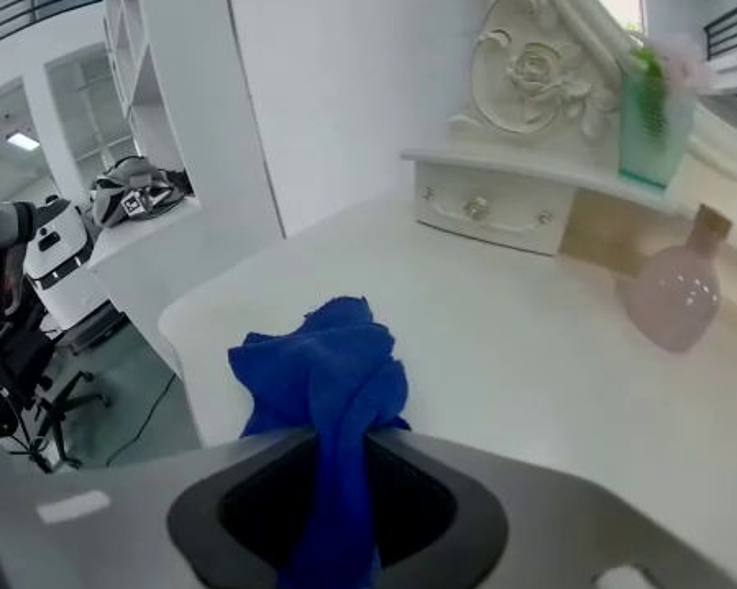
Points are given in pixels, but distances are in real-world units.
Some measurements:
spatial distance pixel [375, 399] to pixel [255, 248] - 83.6 cm.
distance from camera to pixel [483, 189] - 22.8 cm.
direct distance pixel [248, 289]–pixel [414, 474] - 22.6 cm.
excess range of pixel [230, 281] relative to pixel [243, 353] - 12.9 cm.
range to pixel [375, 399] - 10.2 cm.
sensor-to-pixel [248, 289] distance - 23.5 cm.
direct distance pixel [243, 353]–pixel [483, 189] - 25.1 cm.
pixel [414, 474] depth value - 6.8 cm.
